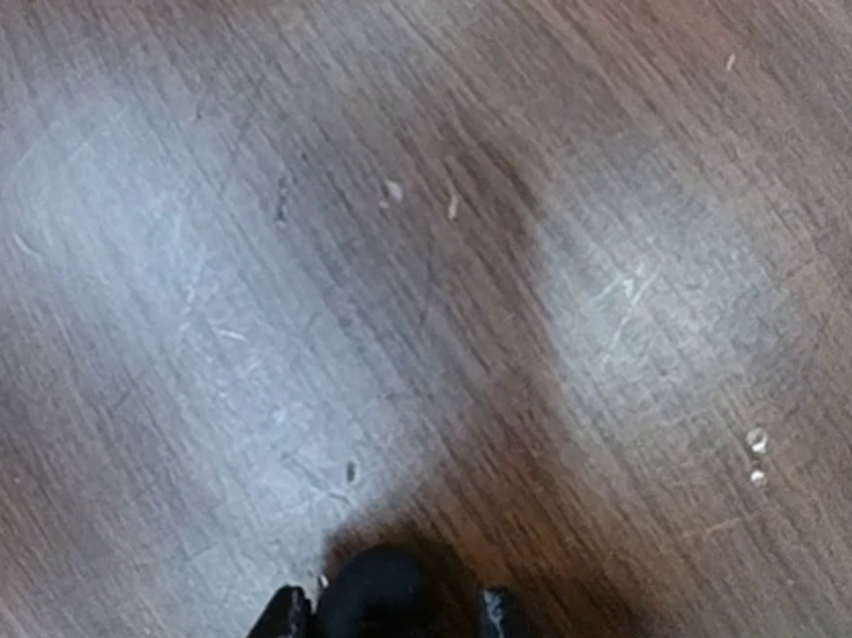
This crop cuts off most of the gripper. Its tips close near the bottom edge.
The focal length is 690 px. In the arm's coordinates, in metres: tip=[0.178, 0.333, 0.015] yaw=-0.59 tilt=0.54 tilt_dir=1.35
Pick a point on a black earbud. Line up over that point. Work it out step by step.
Black earbud: pixel (378, 636)
Where the gripper would land: (392, 622)
Error right in the picture ≈ -0.002 m
Error up in the picture ≈ -0.001 m
Picture right, in the arm's axes = (cos(yaw), sin(yaw)) = (cos(-0.59), sin(-0.59)) = (0.831, -0.556)
Picture up, in the arm's axes = (-sin(yaw), cos(yaw)) = (0.556, 0.831)
Move = error right × picture right + error up × picture up = -0.002 × (0.831, -0.556) + (-0.001) × (0.556, 0.831) = (-0.002, 0.000) m
Goal = tip + move = (0.178, 0.333) + (-0.002, 0.000) = (0.176, 0.333) m
Length of the move = √((-0.002)² + 0.000²) = 0.002 m
Lined up before the move (within 0.02 m)? 0.002 < 0.02, so yes
